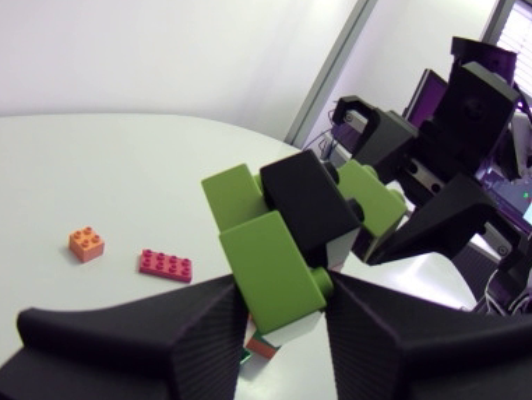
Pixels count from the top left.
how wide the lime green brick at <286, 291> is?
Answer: 2.0 cm
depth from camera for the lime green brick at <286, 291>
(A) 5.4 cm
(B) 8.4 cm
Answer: (B)
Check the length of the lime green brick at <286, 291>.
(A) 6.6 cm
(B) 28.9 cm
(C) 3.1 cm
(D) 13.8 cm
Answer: (C)
